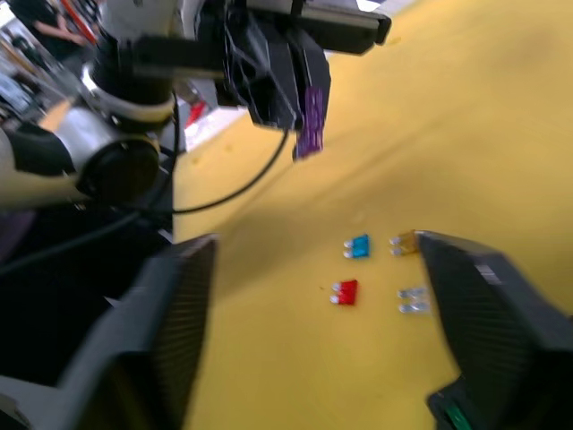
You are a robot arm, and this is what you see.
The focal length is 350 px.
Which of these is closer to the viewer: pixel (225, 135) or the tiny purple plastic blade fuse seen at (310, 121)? the tiny purple plastic blade fuse seen at (310, 121)
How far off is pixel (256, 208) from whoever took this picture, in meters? 0.356 m
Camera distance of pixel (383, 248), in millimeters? 256 mm
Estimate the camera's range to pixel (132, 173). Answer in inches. 11.7 in
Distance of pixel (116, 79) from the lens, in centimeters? 24.7 cm
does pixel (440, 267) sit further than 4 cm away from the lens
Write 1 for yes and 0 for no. 1
